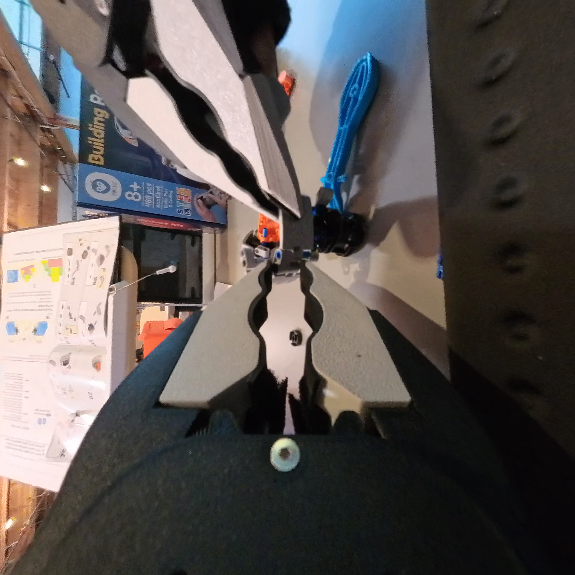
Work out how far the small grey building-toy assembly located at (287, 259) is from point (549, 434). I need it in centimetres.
around 11.7 centimetres
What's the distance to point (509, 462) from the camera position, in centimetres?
around 8.0 centimetres
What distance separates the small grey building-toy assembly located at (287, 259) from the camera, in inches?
around 5.4 inches
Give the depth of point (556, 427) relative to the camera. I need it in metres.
around 0.070 metres
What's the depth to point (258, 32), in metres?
around 0.102 metres
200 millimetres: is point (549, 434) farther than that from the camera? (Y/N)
N
